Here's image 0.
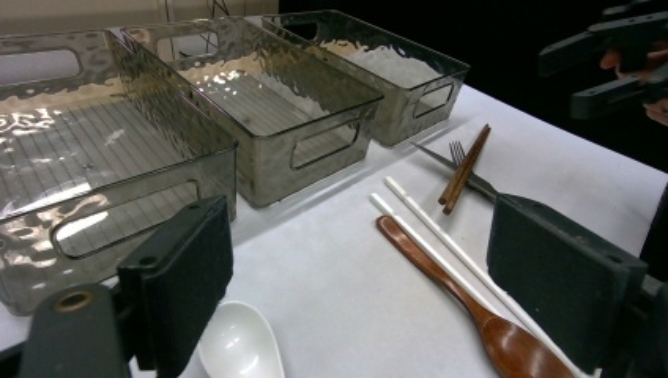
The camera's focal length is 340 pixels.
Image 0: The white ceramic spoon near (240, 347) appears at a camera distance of 0.205 m.
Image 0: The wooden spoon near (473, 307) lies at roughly 0.245 m from the camera.
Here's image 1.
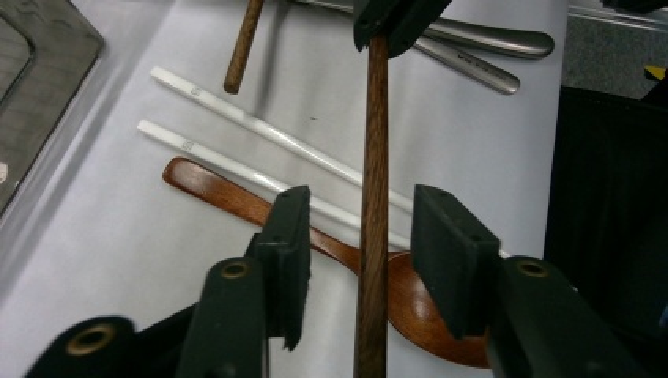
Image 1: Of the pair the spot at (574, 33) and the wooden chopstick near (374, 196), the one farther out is the spot at (574, 33).
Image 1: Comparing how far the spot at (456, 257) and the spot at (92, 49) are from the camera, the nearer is the spot at (456, 257).
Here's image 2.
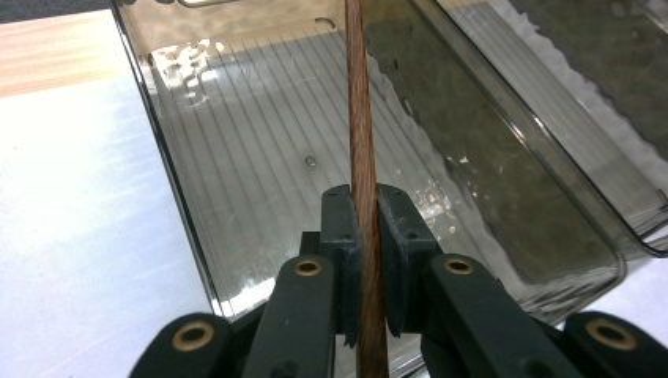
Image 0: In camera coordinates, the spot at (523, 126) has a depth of 0.513 m.
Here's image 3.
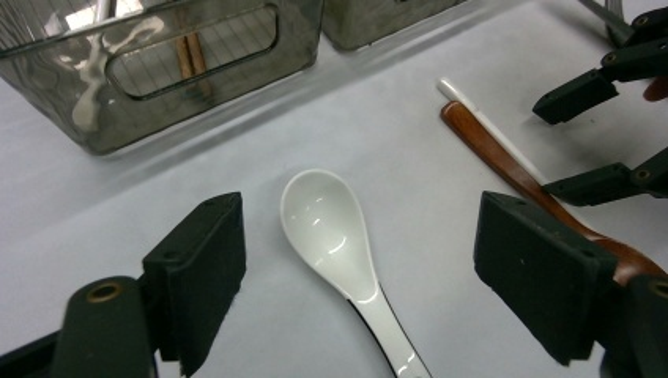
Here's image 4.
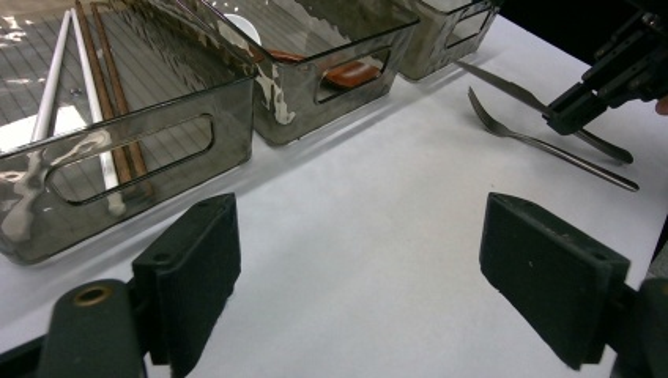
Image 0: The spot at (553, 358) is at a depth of 0.220 m.
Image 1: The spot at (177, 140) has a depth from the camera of 0.184 m.
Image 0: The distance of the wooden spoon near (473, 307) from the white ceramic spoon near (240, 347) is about 0.163 m.
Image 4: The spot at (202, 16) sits 0.245 m from the camera.
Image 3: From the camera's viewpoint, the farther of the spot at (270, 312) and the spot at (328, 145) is the spot at (328, 145).
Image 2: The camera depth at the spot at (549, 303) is 0.194 m.
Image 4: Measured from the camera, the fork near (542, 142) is 0.344 m away.
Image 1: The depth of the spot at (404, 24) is 0.114 m.
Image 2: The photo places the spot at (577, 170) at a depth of 0.156 m.
